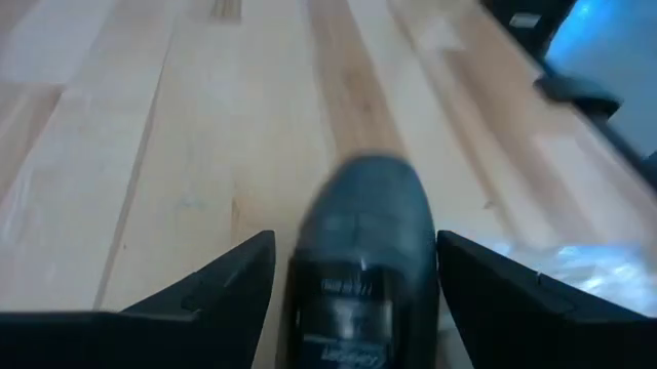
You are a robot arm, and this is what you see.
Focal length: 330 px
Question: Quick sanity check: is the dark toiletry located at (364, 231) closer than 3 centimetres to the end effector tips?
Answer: Yes.

